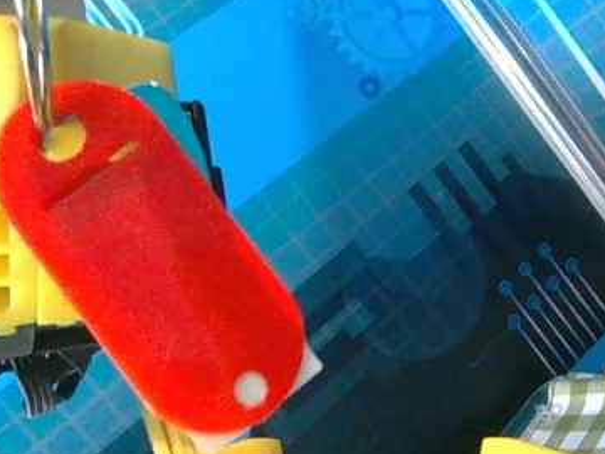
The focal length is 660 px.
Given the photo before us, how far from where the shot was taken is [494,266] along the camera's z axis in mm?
795

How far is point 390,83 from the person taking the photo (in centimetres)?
79.6

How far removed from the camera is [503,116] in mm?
820

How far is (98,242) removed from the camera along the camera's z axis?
76mm

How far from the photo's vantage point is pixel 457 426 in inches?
30.08

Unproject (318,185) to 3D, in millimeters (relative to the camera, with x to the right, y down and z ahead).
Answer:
(20, -47, 764)

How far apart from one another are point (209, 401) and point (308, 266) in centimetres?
67.9

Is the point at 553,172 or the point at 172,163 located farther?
the point at 553,172

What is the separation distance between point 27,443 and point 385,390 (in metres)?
0.375

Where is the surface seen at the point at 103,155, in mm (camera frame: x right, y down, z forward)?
(-23, -8, 78)

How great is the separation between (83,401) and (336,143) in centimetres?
38.9

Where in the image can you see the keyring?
[32, 54]

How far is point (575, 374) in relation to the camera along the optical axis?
719 millimetres

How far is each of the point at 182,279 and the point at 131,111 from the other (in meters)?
0.021

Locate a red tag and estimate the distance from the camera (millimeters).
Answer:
(150, 259), 75 millimeters

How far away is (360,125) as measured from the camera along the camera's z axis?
2.565 ft

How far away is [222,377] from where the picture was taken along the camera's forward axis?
0.072m

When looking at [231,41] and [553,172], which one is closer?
[231,41]

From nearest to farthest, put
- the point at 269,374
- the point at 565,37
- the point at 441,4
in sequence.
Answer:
the point at 269,374 < the point at 565,37 < the point at 441,4
